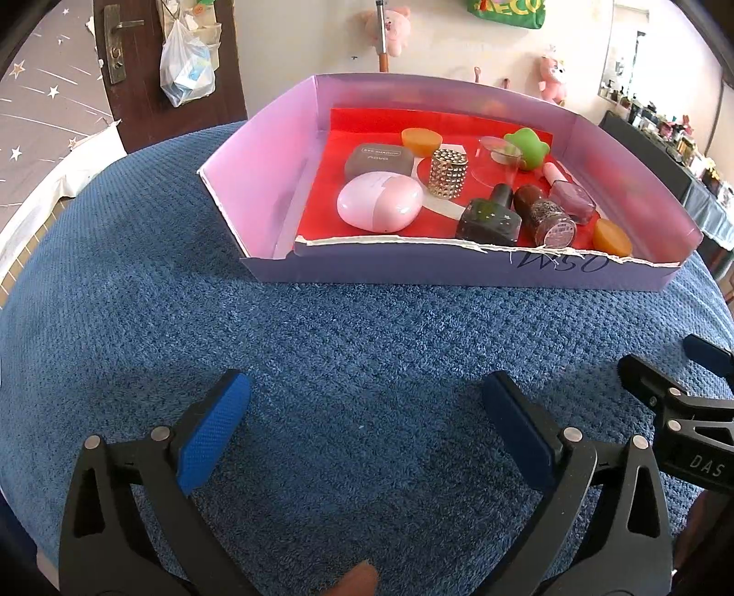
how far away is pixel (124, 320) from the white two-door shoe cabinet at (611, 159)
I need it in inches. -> No white two-door shoe cabinet visible.
Which object lies further away from the lens, pixel (226, 488) or pixel (589, 228)? -> Pixel (589, 228).
Which is the closer of the two, pixel (152, 366) or the studded metal cylinder? -> Pixel (152, 366).
Which of these two is further from the camera: pixel (273, 313), pixel (224, 488)? -> Pixel (273, 313).
Estimate how far from the lens the green toy is. I need it in inches. -> 8.1 inches.
Give the pixel coordinates of the lilac cardboard box. -> (270, 184)
